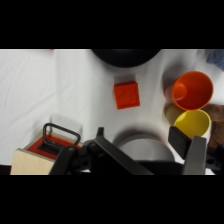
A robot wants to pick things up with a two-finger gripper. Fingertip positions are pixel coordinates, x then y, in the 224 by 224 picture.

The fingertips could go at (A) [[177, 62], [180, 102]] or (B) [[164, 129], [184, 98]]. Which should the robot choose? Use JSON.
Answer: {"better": "B", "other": "finger_hits_object"}

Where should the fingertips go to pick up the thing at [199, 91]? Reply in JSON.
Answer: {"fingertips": [[165, 101], [189, 71]]}

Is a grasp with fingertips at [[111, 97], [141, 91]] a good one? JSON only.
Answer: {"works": true}

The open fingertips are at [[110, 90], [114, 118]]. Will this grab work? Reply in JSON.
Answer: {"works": false, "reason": "finger_hits_object"}

